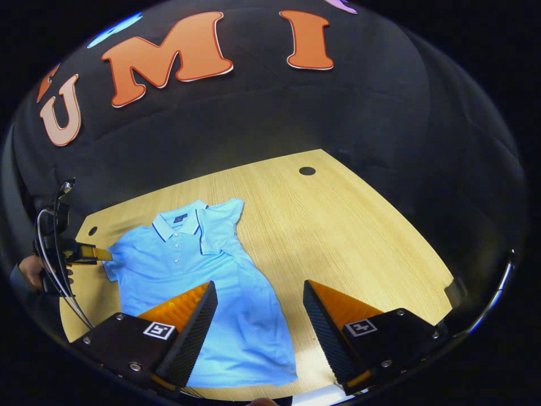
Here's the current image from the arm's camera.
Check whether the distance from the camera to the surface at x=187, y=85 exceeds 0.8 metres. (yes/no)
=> no
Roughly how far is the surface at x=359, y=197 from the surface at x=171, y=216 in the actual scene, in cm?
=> approximately 51.7 centimetres
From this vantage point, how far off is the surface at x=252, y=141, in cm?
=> approximately 56.5 centimetres
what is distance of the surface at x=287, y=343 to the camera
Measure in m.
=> approximately 0.190 metres
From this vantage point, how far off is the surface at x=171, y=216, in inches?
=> approximately 17.7 inches
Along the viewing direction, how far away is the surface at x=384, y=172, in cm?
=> approximately 63.8 centimetres
